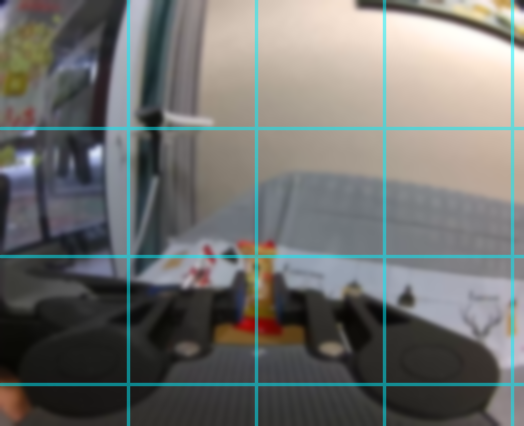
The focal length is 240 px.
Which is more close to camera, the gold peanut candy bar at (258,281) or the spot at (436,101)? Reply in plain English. Pretty sure it's the gold peanut candy bar at (258,281).
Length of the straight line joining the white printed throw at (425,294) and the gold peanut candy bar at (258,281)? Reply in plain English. About 679 mm apart.
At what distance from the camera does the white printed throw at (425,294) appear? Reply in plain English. It's about 576 mm away.
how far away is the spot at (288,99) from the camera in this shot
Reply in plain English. The depth is 913 mm.
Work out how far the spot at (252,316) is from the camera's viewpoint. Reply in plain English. 122 mm.
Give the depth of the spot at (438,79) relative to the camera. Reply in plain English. Around 629 mm.
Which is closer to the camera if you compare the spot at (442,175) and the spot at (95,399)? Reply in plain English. The spot at (95,399), by the look of it.
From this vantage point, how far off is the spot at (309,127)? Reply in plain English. The camera is 900 mm from the spot at (309,127).
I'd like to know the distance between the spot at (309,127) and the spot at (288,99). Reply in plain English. It's about 155 mm.
